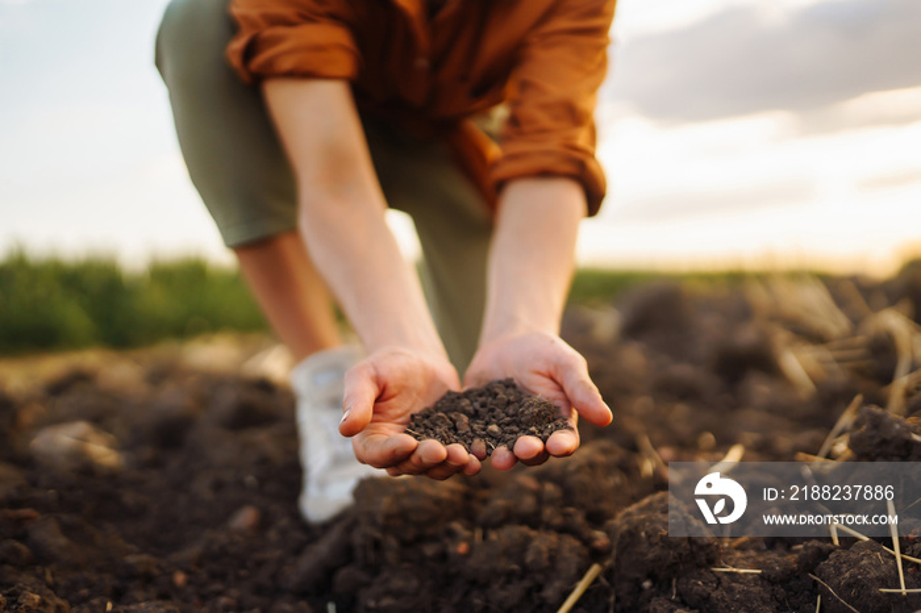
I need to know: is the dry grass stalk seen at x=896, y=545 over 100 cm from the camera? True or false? false
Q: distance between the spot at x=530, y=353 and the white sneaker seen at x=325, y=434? 31.8 cm
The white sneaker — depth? 98.6 cm
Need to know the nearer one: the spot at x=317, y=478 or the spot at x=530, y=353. the spot at x=530, y=353
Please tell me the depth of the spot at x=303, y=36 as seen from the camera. 83.9 cm
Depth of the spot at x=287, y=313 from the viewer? 105.1 cm
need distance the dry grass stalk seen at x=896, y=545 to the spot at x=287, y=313 66.5 cm
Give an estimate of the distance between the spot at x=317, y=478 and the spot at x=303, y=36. 44.7 cm
